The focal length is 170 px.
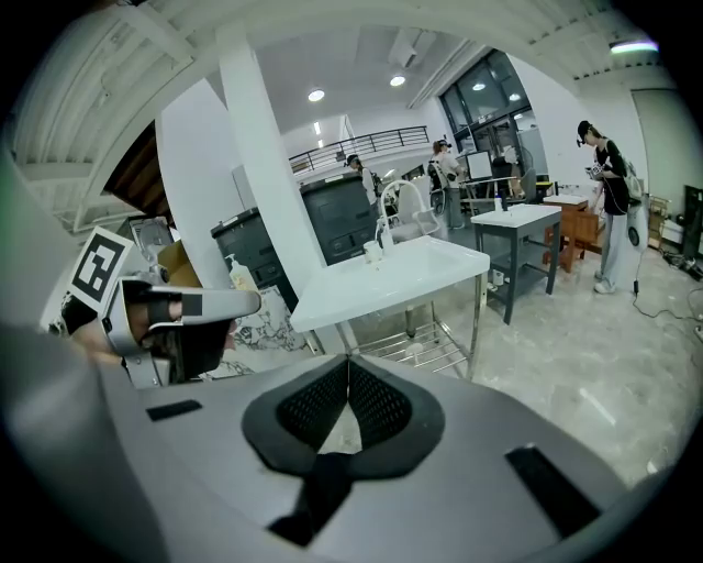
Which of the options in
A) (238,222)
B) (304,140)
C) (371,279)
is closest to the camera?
(371,279)

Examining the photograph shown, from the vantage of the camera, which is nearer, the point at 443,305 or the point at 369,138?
the point at 443,305

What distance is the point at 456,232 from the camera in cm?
245.7

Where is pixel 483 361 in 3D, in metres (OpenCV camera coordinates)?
(0.868, 0.562, 0.845)

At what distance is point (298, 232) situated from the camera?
0.853 meters

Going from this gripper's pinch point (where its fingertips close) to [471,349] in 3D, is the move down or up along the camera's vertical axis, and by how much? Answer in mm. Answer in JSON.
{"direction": "down", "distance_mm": 305}

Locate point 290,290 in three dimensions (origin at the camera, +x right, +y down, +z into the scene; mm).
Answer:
(-494, 122, 1287)

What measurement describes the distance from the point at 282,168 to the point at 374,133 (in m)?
6.403

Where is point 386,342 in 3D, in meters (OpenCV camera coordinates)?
(0.232, 0.452, 1.061)

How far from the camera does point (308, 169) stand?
18.075 ft

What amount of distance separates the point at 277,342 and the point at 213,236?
0.988 metres

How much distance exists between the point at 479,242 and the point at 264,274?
5.609 feet

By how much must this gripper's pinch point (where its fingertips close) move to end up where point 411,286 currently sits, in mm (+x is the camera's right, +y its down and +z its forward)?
(189, -20, 381)

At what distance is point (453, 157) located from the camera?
2.050 meters

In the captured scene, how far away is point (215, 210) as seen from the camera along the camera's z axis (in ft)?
4.377

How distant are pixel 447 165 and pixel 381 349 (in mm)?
2779

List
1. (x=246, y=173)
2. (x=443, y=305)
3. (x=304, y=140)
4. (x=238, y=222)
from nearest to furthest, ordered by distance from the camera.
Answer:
(x=246, y=173), (x=238, y=222), (x=443, y=305), (x=304, y=140)

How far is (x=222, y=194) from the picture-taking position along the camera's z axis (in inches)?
58.23

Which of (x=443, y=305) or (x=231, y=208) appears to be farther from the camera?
(x=231, y=208)

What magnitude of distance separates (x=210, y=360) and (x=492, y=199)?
331.7 centimetres

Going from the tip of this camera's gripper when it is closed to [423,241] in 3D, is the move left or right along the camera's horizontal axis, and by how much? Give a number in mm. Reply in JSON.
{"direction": "right", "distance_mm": 401}

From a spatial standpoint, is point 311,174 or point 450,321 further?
point 311,174

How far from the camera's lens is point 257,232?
3.670 feet

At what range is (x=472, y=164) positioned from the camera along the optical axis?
200.9 cm

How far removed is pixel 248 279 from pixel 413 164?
7119 millimetres

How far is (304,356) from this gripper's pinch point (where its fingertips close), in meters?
1.015

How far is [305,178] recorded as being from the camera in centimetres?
555.5
